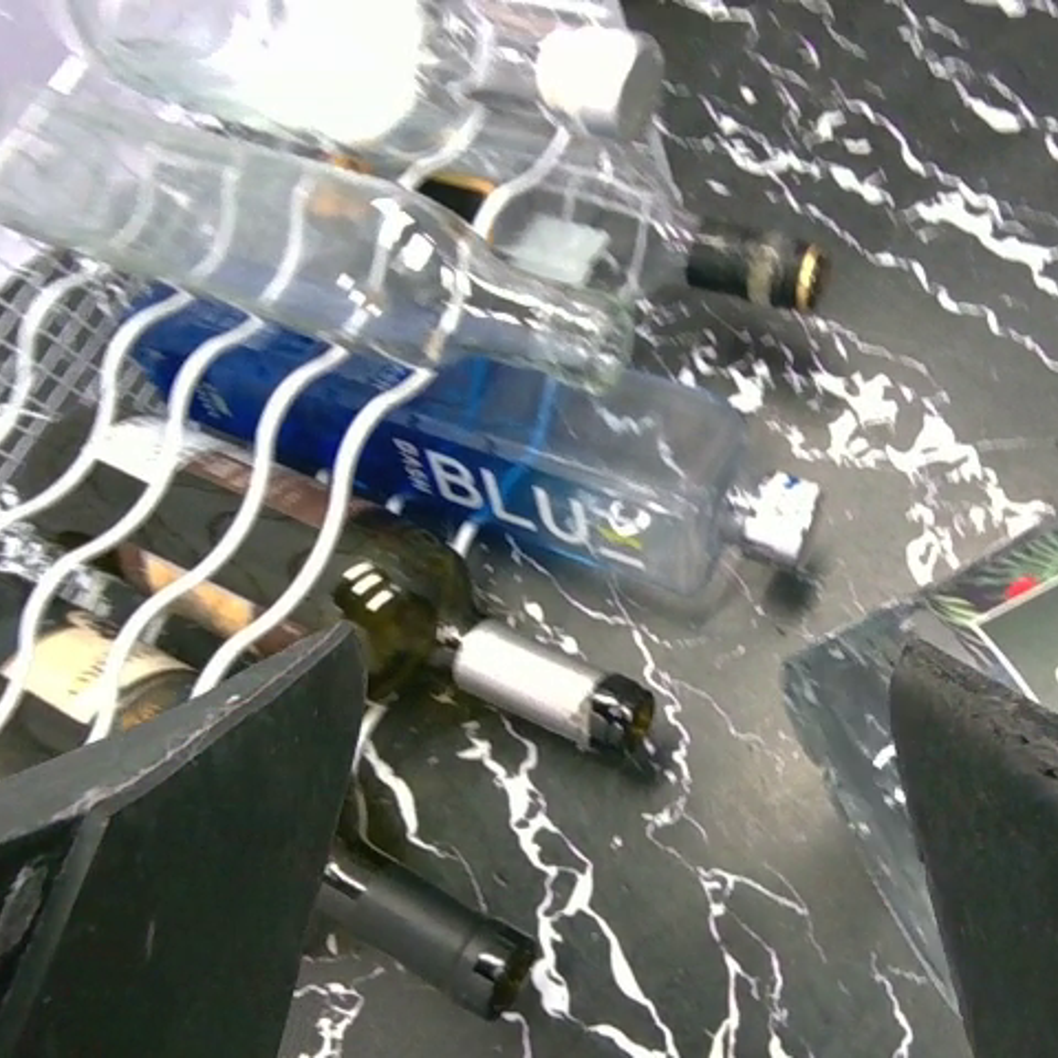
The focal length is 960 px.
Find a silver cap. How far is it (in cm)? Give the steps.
Position in the image: (779, 505)
Edges: (758, 559), (783, 472)
Size in pixels = √((783 - 758)² + (559 - 472)²) = 91 px
True size ≈ 3.3 cm
Distance from the camera = focal length · true size / size in pixels = 960 · 3.3 / 91 = 34.8 cm
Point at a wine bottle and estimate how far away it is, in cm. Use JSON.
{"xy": [338, 71], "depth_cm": 36.6}
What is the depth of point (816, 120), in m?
0.471
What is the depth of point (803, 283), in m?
0.372
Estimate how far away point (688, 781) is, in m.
0.369
